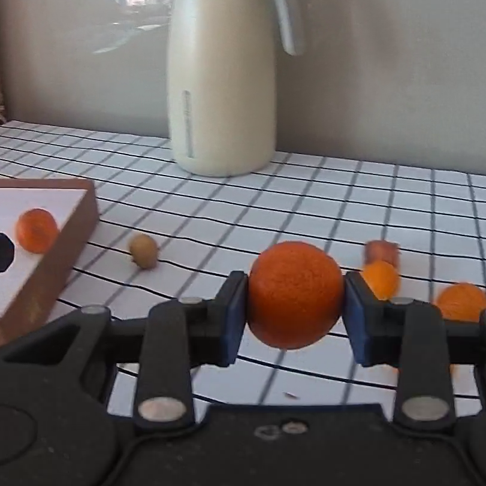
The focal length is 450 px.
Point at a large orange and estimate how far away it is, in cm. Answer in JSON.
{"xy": [294, 303], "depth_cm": 12.3}
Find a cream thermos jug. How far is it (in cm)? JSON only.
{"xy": [221, 54], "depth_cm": 48.1}
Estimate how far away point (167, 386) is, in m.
0.062
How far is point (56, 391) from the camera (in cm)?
5.5
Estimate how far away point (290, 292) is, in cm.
12.4
